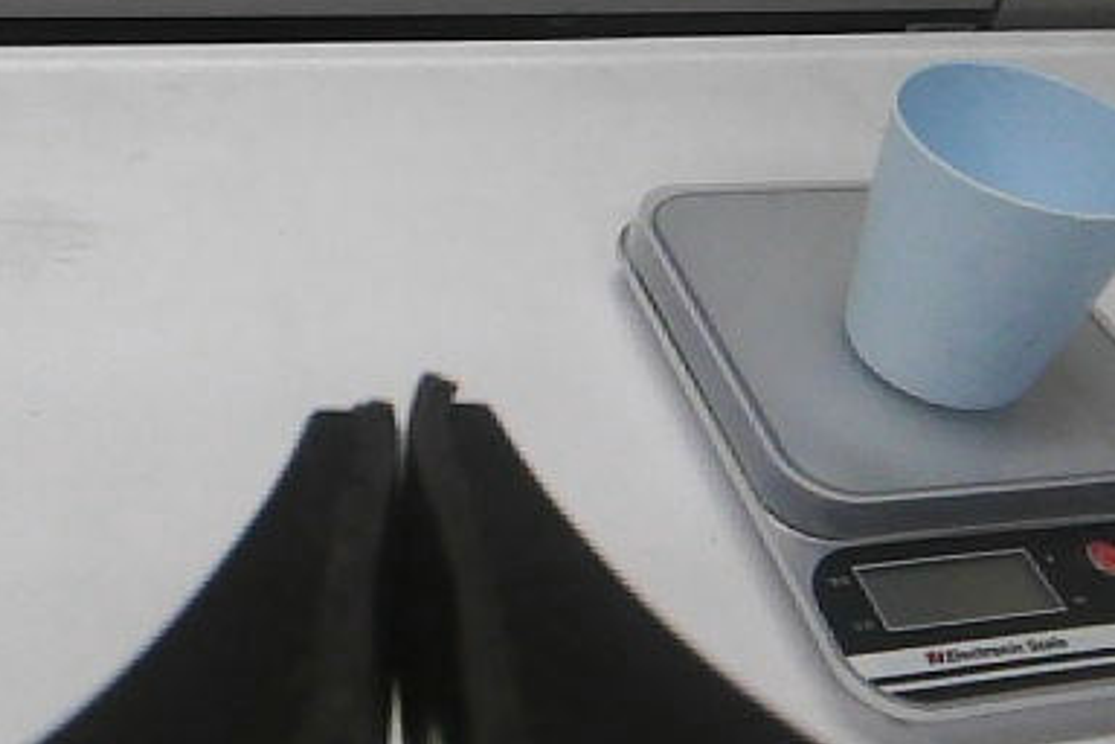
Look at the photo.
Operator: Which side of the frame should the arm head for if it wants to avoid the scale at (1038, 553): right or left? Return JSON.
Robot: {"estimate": "left"}
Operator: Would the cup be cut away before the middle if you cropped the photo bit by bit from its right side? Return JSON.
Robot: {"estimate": "yes"}
